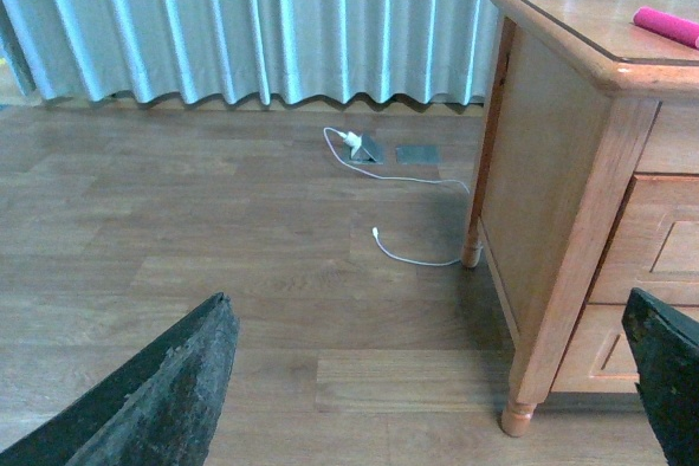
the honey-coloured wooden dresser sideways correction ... Right: 192 mm
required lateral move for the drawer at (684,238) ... Right
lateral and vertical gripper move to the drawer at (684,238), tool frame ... Right: 276 mm / down: 167 mm
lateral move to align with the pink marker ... Right: 244 mm
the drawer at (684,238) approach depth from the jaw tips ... 290 mm
